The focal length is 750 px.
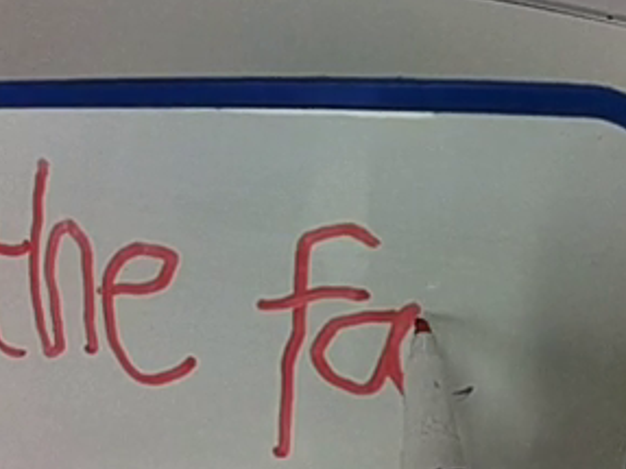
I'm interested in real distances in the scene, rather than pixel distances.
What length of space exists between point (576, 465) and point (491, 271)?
0.048 metres

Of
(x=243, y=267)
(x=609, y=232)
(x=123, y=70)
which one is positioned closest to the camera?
(x=609, y=232)

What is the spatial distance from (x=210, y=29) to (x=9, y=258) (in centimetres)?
40.7

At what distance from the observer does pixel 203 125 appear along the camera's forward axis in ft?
0.475

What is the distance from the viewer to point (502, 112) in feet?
0.427

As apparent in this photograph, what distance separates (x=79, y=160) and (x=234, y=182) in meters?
0.035

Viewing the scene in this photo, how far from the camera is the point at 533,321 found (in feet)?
0.462

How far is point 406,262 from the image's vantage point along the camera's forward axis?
144 mm

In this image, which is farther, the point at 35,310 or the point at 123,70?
the point at 123,70

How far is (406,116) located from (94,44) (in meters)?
0.475

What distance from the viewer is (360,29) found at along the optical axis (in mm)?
516

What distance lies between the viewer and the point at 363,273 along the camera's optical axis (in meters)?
0.147

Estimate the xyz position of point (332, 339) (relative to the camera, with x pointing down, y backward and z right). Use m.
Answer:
(0.021, -0.153, 0.004)

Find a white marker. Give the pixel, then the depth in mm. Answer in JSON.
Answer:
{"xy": [437, 454], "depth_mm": 103}

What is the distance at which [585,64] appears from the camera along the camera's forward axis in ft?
1.499

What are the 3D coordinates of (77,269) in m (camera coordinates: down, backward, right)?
(0.008, -0.163, -0.053)

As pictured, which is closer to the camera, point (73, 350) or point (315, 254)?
point (315, 254)

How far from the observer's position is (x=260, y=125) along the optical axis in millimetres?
142
